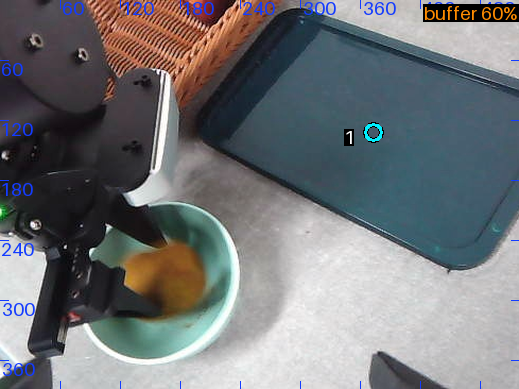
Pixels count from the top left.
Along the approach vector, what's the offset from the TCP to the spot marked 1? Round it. 30 centimetres
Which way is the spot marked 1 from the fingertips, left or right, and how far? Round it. right by 13 centimetres
